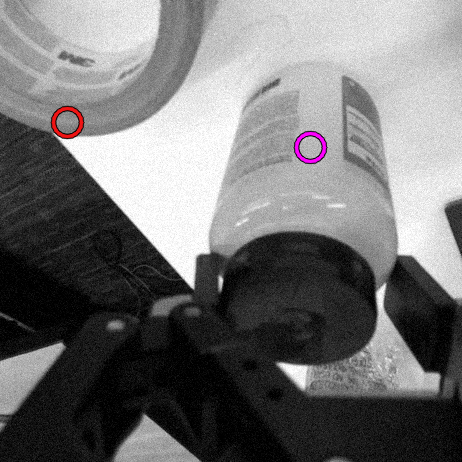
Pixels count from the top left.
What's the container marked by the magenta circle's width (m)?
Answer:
0.058 meters or so.
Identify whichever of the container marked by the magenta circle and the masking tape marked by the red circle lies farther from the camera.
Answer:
The masking tape, it's more distant.
